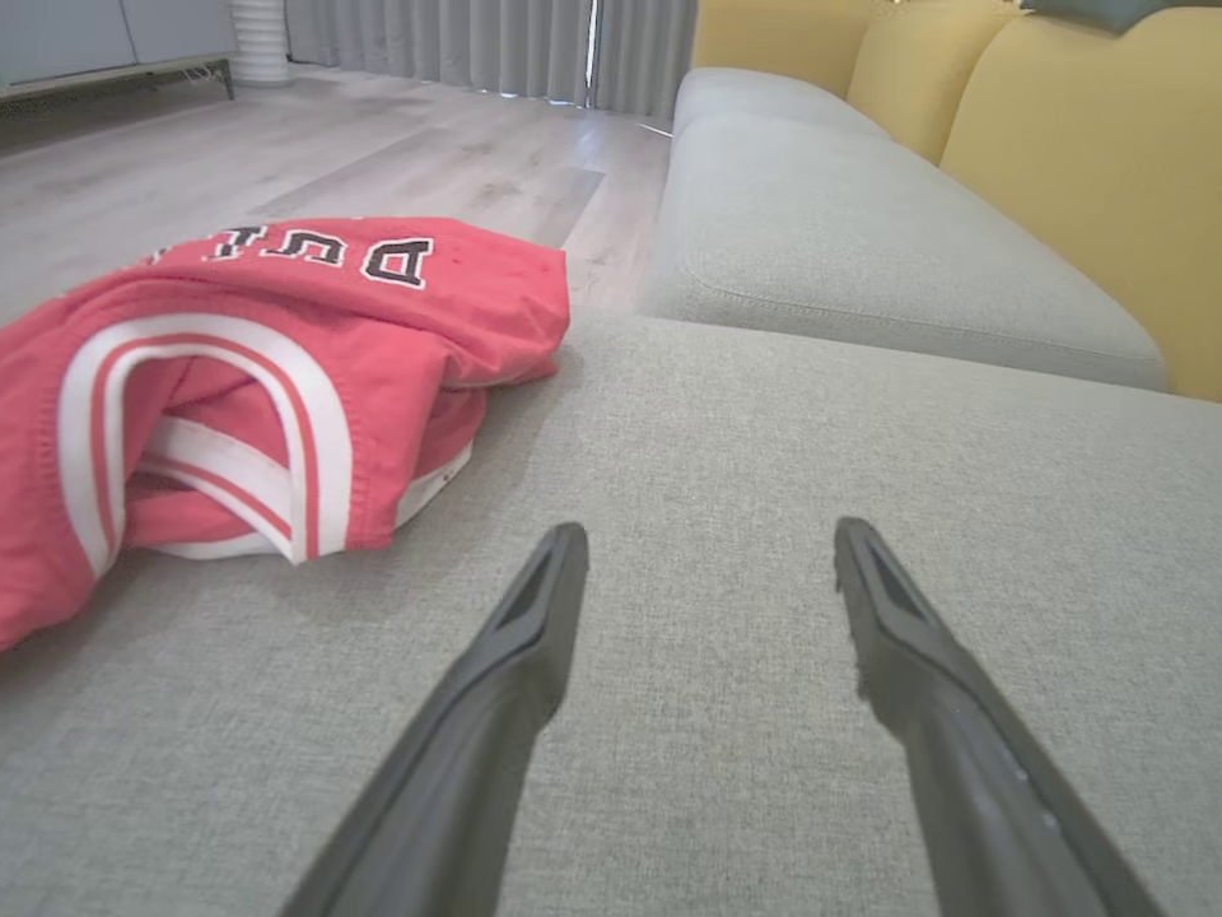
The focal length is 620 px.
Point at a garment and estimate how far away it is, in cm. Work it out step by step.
Location: (223, 381)
Edge pixels: (139, 264), (254, 553)
Apparent size = sqrt((254 - 139)**2 + (553 - 264)**2) = 311 px
Real size ~ 10.2 cm
Depth = focal length * real size / apparent size = 620 * 10.2 / 311 = 20.3 cm
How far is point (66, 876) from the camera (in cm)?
13.9
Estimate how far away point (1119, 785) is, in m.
0.19
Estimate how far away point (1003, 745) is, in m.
0.06
